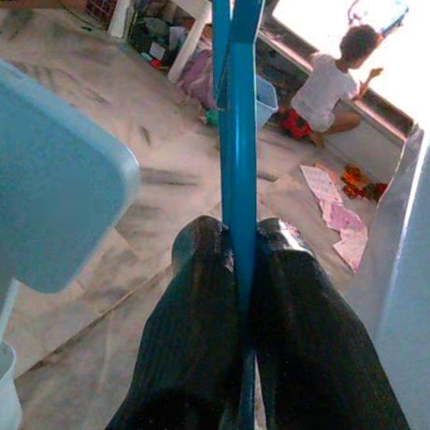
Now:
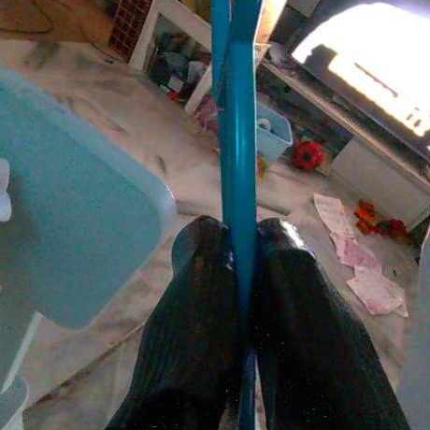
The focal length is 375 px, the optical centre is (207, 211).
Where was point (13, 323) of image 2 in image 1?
out of view
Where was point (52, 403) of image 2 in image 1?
[45, 369]
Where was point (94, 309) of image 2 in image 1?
[68, 274]
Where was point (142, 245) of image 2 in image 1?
[107, 208]
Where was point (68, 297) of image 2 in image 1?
[42, 263]
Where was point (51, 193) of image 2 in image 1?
[15, 160]
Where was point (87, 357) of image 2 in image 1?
[77, 325]
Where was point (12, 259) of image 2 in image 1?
out of view
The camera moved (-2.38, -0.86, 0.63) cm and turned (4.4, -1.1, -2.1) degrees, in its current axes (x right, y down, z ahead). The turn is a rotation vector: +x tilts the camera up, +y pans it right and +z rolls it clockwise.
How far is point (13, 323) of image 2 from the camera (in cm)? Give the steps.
Match in image 1: out of view, so can't triangulate
Estimated depth ≈ 39.2 cm
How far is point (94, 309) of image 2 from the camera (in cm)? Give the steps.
Match in image 1: (68, 274)
Lens distortion: small
Corrected for the turn = (68, 274) rotated by (-4.4, 1.1, 2.1) degrees = (71, 298)
Disparity in x = 71 − 94 = -23 px
Pixels from centre = 71 − 207 = -136 px
Depth = (focal length × move right − pixels from centre × move ahead) ÷ disparity = (375 × (-2.38) − (-136) × 0.63) ÷ (-23) = (-892.5 − (-85.68)) ÷ (-23) = -806.82 ÷ (-23) = 35.1 cm
